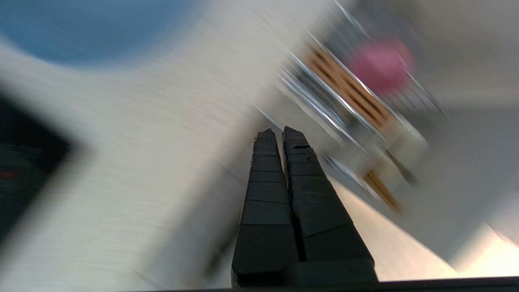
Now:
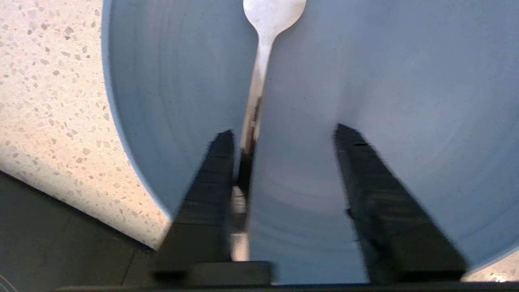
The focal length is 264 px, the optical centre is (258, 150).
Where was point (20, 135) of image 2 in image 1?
out of view
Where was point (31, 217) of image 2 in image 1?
out of view
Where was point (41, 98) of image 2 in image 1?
out of view
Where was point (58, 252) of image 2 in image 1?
out of view
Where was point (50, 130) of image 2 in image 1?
out of view
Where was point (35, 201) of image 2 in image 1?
out of view
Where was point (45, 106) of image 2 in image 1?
out of view
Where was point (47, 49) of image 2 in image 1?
out of view
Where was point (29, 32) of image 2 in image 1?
out of view
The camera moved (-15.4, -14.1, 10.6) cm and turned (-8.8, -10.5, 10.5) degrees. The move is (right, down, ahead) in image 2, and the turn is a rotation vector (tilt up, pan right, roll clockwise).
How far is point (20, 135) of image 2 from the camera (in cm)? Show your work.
Same point in image 1: out of view, so can't triangulate
Estimated depth ≈ 15.7 cm
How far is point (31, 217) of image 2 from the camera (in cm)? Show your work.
Same point in image 1: out of view, so can't triangulate
Estimated depth ≈ 16.6 cm
